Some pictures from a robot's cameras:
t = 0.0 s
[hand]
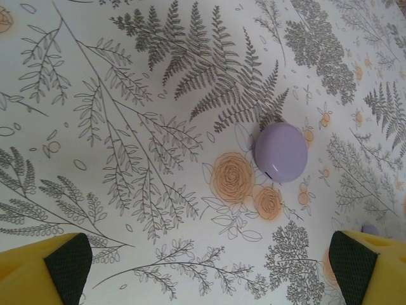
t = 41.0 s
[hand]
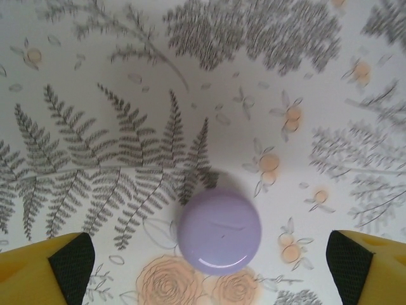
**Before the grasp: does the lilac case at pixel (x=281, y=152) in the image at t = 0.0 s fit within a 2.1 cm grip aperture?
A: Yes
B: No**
B

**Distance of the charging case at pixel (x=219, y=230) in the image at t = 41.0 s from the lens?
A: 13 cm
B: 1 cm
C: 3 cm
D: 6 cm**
A

